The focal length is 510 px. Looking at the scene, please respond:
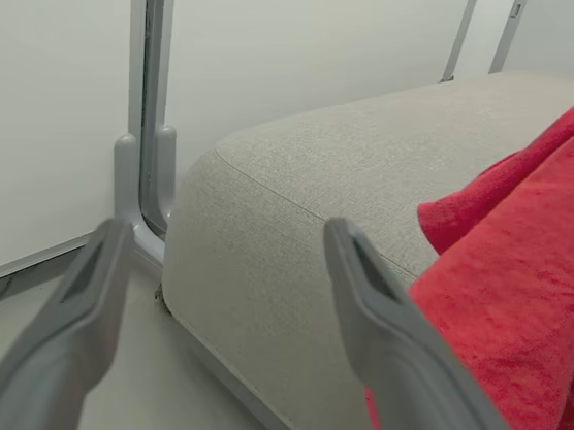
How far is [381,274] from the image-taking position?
86 millimetres

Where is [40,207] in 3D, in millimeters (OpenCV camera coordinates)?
(-364, -10, 715)

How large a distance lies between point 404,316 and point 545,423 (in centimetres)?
15.4

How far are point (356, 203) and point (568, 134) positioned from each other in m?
0.25

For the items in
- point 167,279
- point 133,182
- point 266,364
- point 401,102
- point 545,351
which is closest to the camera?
point 545,351

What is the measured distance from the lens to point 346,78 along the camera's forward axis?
117.5 centimetres

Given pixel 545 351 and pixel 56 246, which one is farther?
pixel 56 246

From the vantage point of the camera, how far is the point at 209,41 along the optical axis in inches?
32.19

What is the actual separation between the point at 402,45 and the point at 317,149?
2.848 feet

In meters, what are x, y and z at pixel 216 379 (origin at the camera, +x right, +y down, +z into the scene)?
(-0.099, 0.232, 0.707)

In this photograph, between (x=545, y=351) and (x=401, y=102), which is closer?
(x=545, y=351)

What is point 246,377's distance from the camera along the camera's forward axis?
0.56 m

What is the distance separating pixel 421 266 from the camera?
16.27 inches

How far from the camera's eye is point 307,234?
0.46 meters

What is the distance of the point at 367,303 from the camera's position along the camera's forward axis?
3.15 inches

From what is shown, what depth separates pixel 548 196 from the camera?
8.29 inches

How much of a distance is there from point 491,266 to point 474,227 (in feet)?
0.07

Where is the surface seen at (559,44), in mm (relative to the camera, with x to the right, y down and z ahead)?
(730, -460, 1385)

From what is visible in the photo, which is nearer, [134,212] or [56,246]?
[56,246]

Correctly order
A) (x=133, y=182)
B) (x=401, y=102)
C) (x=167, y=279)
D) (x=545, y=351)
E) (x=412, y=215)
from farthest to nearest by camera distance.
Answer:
(x=133, y=182), (x=401, y=102), (x=167, y=279), (x=412, y=215), (x=545, y=351)

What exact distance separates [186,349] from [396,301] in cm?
70.7

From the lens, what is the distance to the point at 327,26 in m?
1.03

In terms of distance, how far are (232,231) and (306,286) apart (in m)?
0.10
